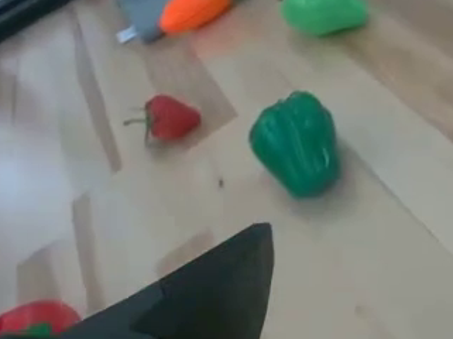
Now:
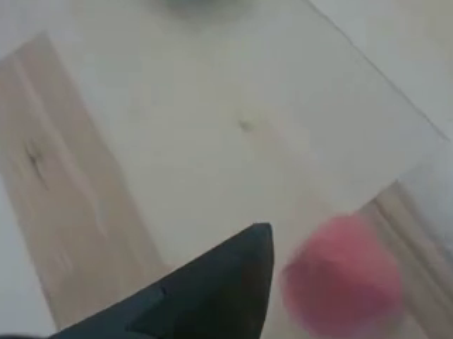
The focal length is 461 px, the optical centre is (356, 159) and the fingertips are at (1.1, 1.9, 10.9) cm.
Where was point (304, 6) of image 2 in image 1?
[400, 210]
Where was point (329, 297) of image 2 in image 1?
out of view
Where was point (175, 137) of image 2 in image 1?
[306, 319]
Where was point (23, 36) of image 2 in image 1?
[195, 228]
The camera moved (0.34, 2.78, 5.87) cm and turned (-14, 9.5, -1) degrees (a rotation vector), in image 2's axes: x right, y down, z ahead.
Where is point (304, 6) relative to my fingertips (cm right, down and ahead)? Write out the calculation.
Match in image 1: (400, 210)
Lens distortion: small
With the camera's turn undone = (400, 210) rotated by (14, -9.5, 1) degrees = (323, 97)
Disparity in y = 97 - 6 = 91 px
Pixels from centre = 97 - 159 = -62 px
Depth = (focal length * move down - pixels from centre * move ahead) / disparity = (461 * 2.78 - (-62) * 5.87) / 91 = (1281.58 - (-363.94)) / 91 = 1645.52 / 91 = 18.1 cm
Right of the camera = (x - centre x) * depth / focal length = (304 - 356) * 18.1 / 461 = -2.0 cm
Down from the camera = (y - centre y) * depth / focal length = (6 - 159) * 18.1 / 461 = -6.0 cm
From the fingertips = (right, down, depth) - fingertips = (-2.0, -6.0, 18.1) - (1.1, 1.9, 10.9) = (-3.1, -7.9, 7.2) cm
Between the fingers? no
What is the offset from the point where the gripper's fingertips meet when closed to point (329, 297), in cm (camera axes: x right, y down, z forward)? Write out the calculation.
Match in image 1: out of view, so can't triangulate
Depth by eye ~ 11.6 cm
Right of the camera = (x - centre x) * depth / focal length = (329 - 356) * 11.6 / 461 = -0.7 cm
Down from the camera = (y - centre y) * depth / focal length = (297 - 159) * 11.6 / 461 = 3.5 cm
From the fingertips = (right, down, depth) - fingertips = (-0.7, 3.5, 11.6) - (1.1, 1.9, 10.9) = (-1.8, 1.6, 0.7) cm
Between the fingers? maybe
